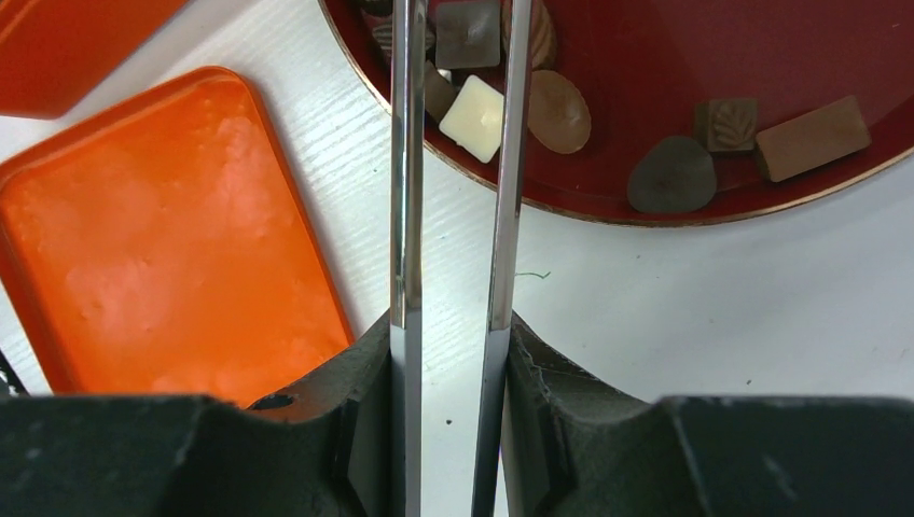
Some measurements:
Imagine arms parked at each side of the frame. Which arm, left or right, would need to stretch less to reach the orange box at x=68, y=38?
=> left
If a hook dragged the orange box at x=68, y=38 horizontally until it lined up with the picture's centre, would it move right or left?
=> right
